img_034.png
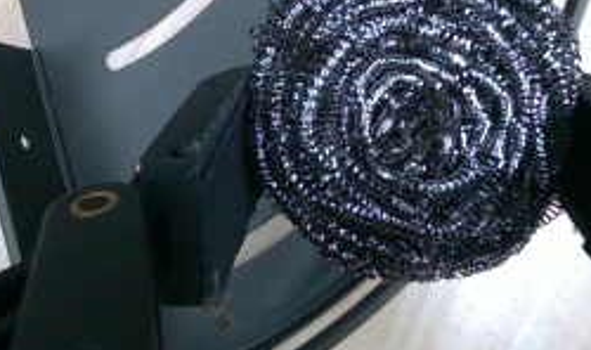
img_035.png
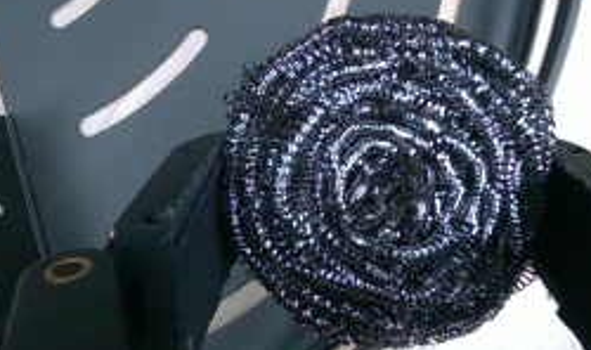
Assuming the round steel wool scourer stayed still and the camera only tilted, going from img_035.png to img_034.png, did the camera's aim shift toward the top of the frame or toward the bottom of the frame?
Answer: toward the bottom of the frame
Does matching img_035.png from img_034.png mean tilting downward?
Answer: no
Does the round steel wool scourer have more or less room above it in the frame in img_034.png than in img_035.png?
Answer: less
